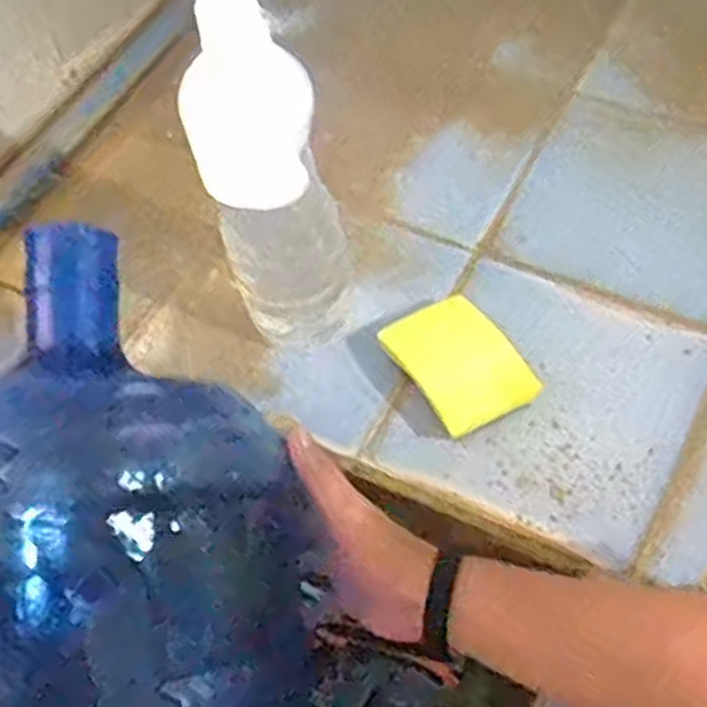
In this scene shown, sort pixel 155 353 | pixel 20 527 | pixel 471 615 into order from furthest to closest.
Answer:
pixel 155 353
pixel 471 615
pixel 20 527

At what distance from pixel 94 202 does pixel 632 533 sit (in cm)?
51.3

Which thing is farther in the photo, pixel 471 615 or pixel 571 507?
pixel 571 507

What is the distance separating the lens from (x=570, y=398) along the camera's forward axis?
0.591 metres

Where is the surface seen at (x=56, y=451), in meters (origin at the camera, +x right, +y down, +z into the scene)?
(-0.146, 0.049, 0.434)

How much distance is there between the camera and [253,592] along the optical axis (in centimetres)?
47.3

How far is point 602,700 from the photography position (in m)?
0.431

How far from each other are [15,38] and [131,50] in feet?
0.414

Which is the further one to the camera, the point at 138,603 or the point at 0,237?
the point at 0,237

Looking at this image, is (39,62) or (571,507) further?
(39,62)

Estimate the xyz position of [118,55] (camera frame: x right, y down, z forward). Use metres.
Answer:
(-0.213, -0.271, 0.815)

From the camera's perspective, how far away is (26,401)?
446mm

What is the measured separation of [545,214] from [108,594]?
503mm

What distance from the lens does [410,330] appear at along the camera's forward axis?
1.958ft

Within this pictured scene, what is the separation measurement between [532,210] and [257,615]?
0.453 meters

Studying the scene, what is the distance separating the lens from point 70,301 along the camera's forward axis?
51.2 centimetres

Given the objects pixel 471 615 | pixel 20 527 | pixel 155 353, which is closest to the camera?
pixel 20 527

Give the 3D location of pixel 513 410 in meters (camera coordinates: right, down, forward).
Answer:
(0.111, 0.040, 0.587)

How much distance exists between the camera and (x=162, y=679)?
443 millimetres

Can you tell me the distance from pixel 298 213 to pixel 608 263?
34.6 cm

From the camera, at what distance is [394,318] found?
25.03 inches

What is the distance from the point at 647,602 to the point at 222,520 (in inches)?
9.10

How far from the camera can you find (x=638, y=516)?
1.772 feet
